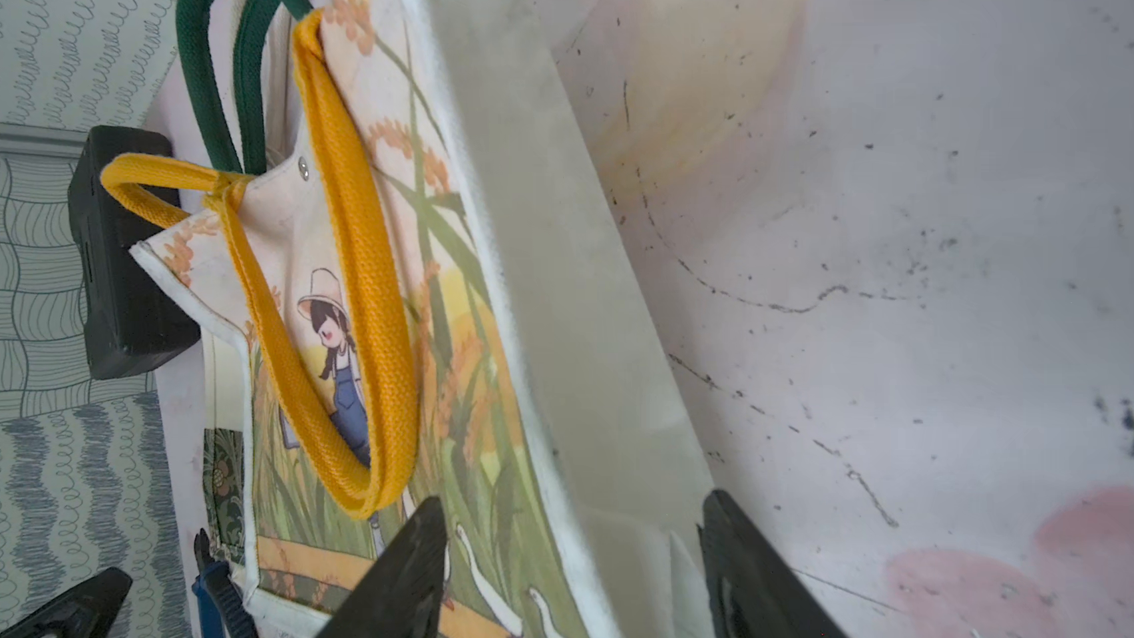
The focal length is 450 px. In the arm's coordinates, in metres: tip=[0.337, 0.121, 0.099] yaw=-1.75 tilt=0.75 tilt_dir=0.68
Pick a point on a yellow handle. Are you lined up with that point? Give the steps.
Yellow handle: at (333, 124)
Spot straight below the gripper: (706, 413)
Offset right in the image: about -0.104 m
Offset up in the image: about 0.095 m
Image right, in the arm's axes = (cos(yaw), sin(yaw)) = (cos(-1.75), sin(-1.75)) = (-0.178, -0.984)
Image up, in the arm's axes = (-sin(yaw), cos(yaw)) = (0.984, -0.178)
Move = offset right * image right + offset up * image up = -0.104 * (-0.178, -0.984) + 0.095 * (0.984, -0.178) = (0.112, 0.085) m
Goal = tip + move = (0.337, 0.121) + (0.112, 0.085) = (0.449, 0.206) m
Length of the move = sqrt(0.112^2 + 0.085^2) = 0.141 m
Lined up (within 0.02 m)? 0.141 >= 0.02, so no
